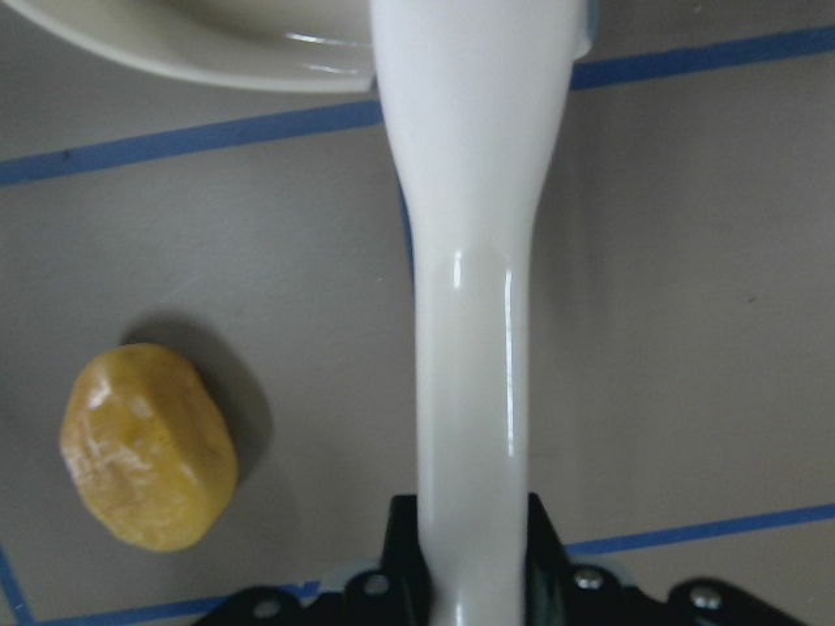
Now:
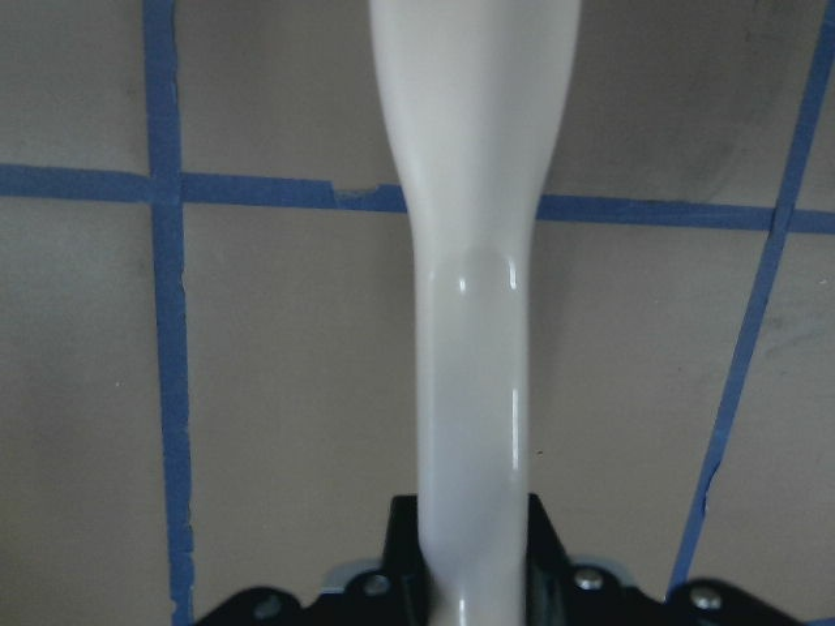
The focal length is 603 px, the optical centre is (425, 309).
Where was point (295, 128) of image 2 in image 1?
hidden
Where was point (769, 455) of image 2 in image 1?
out of view
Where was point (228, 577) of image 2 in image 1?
hidden
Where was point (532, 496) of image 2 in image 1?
on the gripper
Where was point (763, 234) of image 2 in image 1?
out of view
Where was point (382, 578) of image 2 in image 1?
on the gripper
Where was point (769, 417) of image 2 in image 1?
out of view
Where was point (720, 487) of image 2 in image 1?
out of view
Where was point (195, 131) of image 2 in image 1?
hidden
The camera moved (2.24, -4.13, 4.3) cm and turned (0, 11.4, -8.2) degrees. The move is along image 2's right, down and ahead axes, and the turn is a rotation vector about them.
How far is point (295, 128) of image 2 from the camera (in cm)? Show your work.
Same point in image 1: hidden, so can't triangulate
Estimated depth ≈ 20.4 cm
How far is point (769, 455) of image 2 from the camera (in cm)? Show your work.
Same point in image 1: out of view, so can't triangulate
Estimated depth ≈ 30.3 cm
